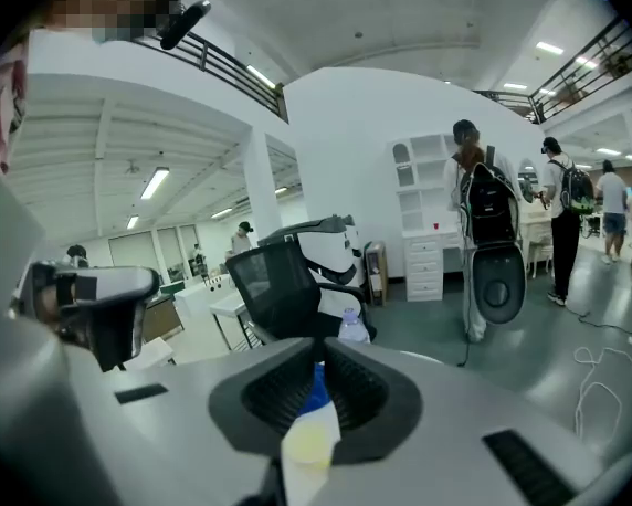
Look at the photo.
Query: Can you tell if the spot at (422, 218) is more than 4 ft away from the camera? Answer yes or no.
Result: yes
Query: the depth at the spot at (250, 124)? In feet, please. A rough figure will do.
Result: 5
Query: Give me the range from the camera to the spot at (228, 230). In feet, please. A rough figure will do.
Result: 18
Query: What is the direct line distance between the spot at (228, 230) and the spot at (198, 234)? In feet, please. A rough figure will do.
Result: 3
